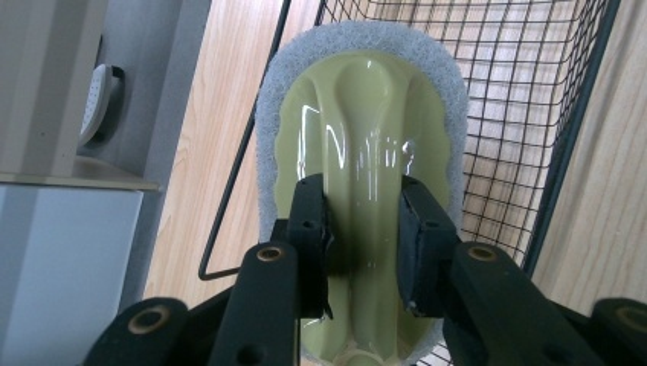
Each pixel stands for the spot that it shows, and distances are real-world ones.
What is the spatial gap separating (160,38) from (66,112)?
591 mm

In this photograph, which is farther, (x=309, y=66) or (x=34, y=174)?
(x=34, y=174)

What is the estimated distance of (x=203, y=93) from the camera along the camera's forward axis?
378 millimetres

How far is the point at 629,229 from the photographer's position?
182 mm

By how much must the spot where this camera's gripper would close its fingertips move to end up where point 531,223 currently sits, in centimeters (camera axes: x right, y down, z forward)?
(12.1, 1.8, 9.3)

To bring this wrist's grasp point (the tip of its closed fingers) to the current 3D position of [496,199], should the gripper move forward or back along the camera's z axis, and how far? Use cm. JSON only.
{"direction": "forward", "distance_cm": 10.3}

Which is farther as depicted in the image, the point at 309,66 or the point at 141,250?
the point at 141,250

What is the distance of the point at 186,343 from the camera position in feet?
0.190

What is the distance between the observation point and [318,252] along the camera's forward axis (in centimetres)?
7.5

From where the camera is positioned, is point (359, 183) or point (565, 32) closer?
point (359, 183)

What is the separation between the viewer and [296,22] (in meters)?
0.313

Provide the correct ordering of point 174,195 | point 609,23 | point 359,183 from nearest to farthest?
point 359,183, point 609,23, point 174,195

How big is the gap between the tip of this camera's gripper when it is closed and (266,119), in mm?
43

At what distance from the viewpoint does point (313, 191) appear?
9.0 cm

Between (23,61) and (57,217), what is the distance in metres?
0.496

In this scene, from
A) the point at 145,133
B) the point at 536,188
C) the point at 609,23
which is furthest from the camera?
the point at 145,133

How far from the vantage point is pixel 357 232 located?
0.289 ft

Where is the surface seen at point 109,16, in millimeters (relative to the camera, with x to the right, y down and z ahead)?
(-1153, -899, 1761)

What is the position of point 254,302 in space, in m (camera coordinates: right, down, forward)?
(-0.012, 0.021, 0.058)

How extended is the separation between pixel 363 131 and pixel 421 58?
34 mm

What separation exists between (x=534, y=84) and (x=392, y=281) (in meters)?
0.188

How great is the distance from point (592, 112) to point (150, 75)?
169.5cm

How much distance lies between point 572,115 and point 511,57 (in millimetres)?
105

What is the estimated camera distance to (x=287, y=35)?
0.318 meters

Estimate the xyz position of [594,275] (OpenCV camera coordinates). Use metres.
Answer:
(0.155, 0.053, 0.189)

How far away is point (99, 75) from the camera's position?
1.541m

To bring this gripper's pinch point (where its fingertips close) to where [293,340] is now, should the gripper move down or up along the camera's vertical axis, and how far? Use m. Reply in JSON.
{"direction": "down", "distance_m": 0.017}
